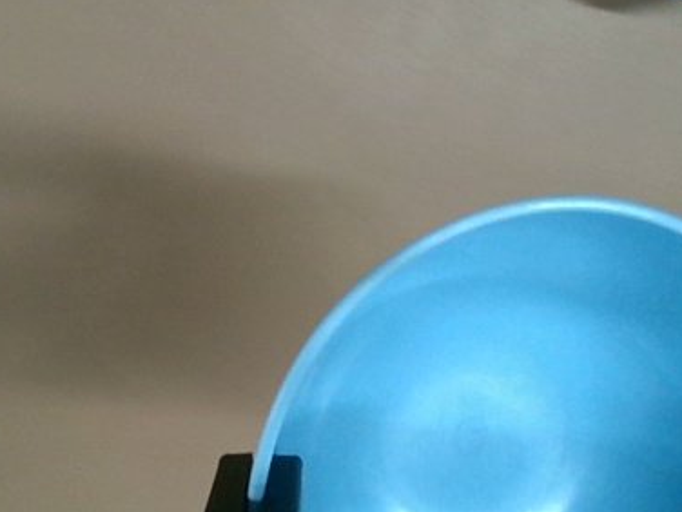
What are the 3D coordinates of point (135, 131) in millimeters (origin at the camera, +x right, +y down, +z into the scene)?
(-112, -67, 373)

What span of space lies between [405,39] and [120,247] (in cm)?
19.6

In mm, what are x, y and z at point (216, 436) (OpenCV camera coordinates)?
(-77, 112, 436)

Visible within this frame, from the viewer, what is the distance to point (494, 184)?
16.44 inches

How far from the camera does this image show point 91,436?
16.62 inches

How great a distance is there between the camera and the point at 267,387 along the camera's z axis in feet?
1.416

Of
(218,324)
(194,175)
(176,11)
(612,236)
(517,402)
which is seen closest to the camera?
(612,236)

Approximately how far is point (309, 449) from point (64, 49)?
272 millimetres

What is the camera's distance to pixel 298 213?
40.2cm

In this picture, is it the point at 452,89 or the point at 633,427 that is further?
the point at 452,89

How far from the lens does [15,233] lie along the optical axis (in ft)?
1.240

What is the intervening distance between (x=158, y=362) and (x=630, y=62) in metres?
0.326

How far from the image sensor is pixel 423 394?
191 mm

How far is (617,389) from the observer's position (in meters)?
0.197

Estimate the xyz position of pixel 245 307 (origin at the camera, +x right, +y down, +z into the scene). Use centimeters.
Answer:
(-5.7, 3.0, 41.4)

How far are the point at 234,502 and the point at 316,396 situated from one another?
0.041 meters

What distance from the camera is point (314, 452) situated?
0.178 meters

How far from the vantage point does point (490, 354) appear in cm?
19.3

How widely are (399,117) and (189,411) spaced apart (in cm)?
21.6

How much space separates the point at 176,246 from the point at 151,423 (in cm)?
11.4

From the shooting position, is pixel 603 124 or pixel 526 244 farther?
pixel 603 124

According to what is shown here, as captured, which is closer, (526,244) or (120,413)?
(526,244)

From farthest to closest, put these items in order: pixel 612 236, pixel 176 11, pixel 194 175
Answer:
pixel 194 175
pixel 176 11
pixel 612 236
